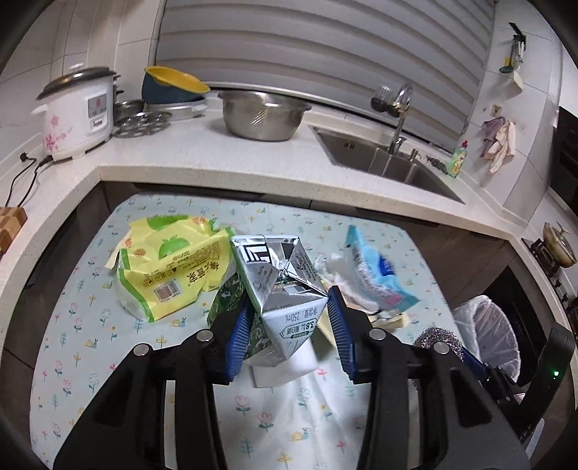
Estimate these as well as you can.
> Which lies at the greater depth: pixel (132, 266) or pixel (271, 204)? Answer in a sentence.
Of the two, pixel (132, 266) and pixel (271, 204), the farther is pixel (271, 204).
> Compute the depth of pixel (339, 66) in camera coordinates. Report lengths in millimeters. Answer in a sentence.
From where the picture was taken, pixel (339, 66) is about 741 mm away.
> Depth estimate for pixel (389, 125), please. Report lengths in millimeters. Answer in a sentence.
Pixel (389, 125) is at a depth of 941 mm.
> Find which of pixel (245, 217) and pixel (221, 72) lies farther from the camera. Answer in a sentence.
Between pixel (245, 217) and pixel (221, 72), the more distant from the lens is pixel (221, 72).
